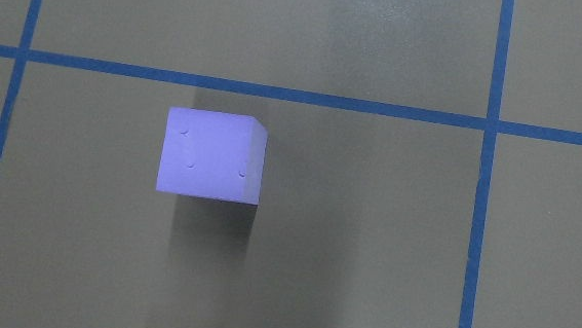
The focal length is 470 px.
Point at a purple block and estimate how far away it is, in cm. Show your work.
Location: (212, 151)
Endpoints: (163, 148), (263, 161)
Size in pixels = √((263 - 163)² + (161 - 148)²) = 101 px
Physical size ≈ 7.5 cm
Distance from the camera = focal length × physical size / size in pixels = 470 × 7.5 / 101 = 34.9 cm
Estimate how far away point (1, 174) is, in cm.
39.6
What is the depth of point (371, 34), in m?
0.401
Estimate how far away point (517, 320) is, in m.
0.368
